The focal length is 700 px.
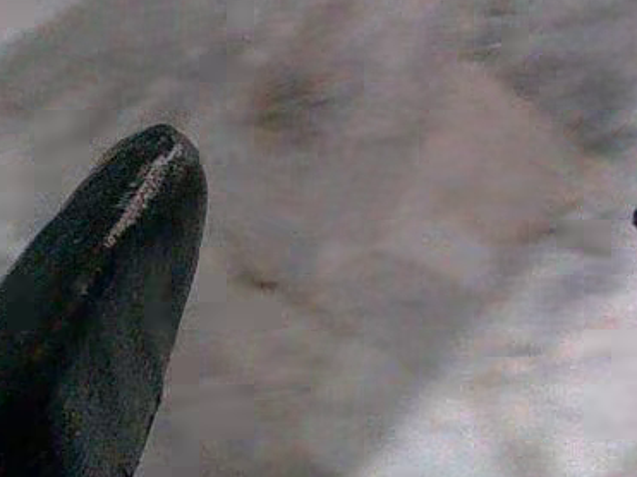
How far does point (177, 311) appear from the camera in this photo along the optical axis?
0.301 feet

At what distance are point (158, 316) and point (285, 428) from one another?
0.805 metres

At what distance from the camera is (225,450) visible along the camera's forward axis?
2.840ft

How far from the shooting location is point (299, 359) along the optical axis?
0.896m

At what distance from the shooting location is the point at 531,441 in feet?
2.572

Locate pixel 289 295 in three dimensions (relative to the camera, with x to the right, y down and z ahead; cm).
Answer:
(-3.8, 7.6, 94.6)

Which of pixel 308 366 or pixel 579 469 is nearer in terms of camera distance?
pixel 579 469

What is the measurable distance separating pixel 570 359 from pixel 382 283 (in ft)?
0.831

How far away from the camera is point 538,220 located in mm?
919

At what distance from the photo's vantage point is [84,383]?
66 mm

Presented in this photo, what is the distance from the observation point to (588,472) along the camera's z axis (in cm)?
75.2

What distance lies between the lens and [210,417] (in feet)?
2.910

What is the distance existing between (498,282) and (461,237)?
0.274 feet

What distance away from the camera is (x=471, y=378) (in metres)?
0.834

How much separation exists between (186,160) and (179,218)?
0.036ft

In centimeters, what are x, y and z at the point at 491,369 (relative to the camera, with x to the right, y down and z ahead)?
(20.8, 15.7, 83.3)

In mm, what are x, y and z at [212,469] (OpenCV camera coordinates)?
(-125, 273, 859)

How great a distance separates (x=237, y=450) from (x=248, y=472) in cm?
3.0

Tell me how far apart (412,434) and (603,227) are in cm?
36.4
